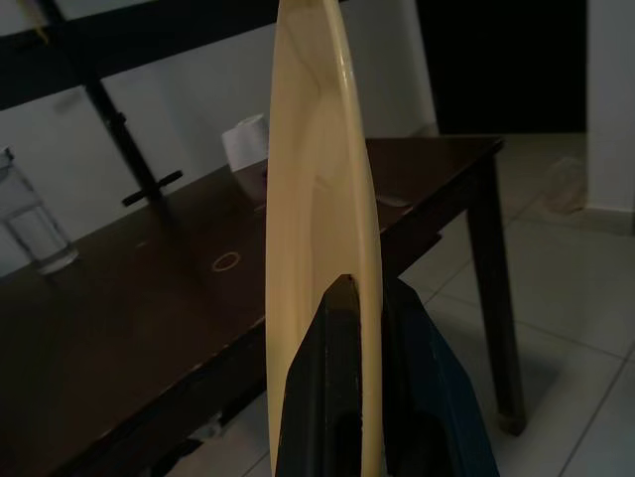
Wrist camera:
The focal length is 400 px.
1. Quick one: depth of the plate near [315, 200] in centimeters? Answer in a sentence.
Relative to the camera, the plate near [315, 200] sits at a depth of 17.7 cm.
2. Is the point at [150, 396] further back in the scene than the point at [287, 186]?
Yes.
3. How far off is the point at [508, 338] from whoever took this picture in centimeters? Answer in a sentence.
The depth of the point at [508, 338] is 74.9 cm.
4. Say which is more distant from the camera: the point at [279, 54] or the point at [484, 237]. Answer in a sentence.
Depth comparison of the point at [279, 54] and the point at [484, 237]: the farther is the point at [484, 237].
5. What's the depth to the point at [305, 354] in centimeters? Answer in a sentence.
The scene depth at the point at [305, 354] is 7.5 cm.
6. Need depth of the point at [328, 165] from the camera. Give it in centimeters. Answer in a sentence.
The distance between the lens and the point at [328, 165] is 15.4 cm.
